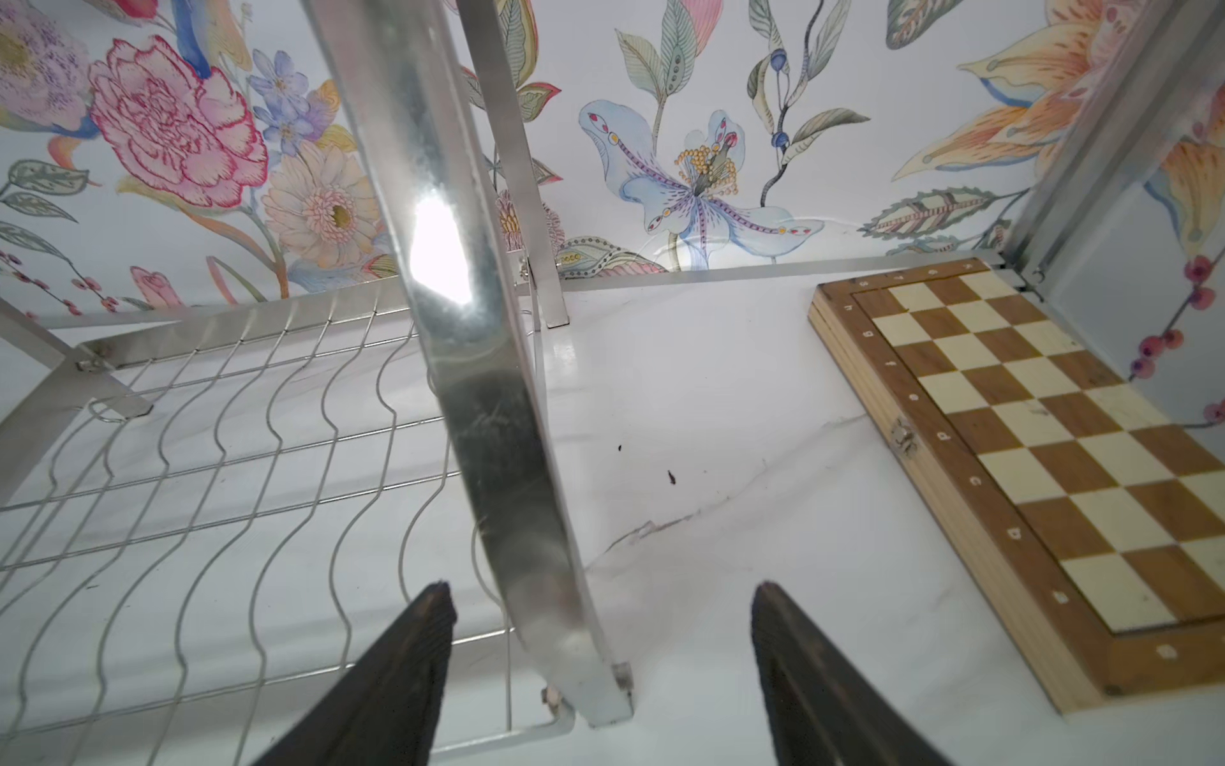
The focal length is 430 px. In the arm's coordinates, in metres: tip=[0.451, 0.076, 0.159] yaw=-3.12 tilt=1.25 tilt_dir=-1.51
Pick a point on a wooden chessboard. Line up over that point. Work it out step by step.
Wooden chessboard: pixel (1034, 450)
Going straight down, the gripper lands at: (606, 646)
Gap right in the image ≈ 0.216 m
Gap up in the image ≈ 0.092 m
Image right, in the arm's axes = (cos(yaw), sin(yaw)) = (cos(-3.12), sin(-3.12)) = (-1.000, -0.022)
Image up, in the arm's axes = (-sin(yaw), cos(yaw)) = (0.022, -1.000)
Move = gap right × image right + gap up × image up = 0.216 × (-1.000, -0.022) + 0.092 × (0.022, -1.000) = (-0.214, -0.097) m
New position = tip + move = (0.451, 0.076) + (-0.214, -0.097) = (0.237, -0.021) m
Distance to move = √((-0.214)² + (-0.097)²) = 0.235 m
Lined up to begin with (within 0.02 m)? 0.235 ≥ 0.02, so no
